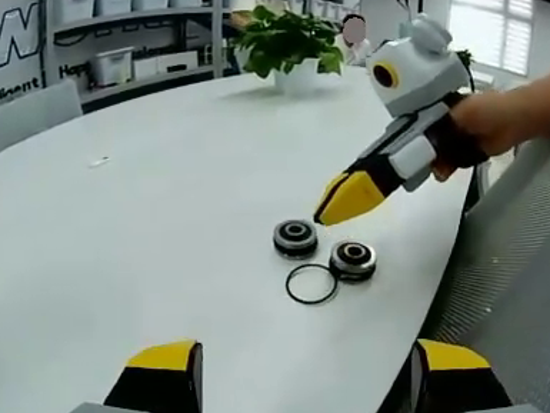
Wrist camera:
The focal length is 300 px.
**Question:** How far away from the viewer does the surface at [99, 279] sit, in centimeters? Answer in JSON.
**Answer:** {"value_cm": 26.0}

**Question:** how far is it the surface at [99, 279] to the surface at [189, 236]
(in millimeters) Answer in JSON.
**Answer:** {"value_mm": 110}

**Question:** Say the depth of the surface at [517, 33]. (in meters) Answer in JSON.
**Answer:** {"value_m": 3.329}

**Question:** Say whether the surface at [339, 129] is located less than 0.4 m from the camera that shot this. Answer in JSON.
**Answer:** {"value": false}

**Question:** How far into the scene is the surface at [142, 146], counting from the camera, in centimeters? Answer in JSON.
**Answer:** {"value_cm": 57.2}

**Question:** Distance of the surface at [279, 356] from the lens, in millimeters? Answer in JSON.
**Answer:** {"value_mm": 196}

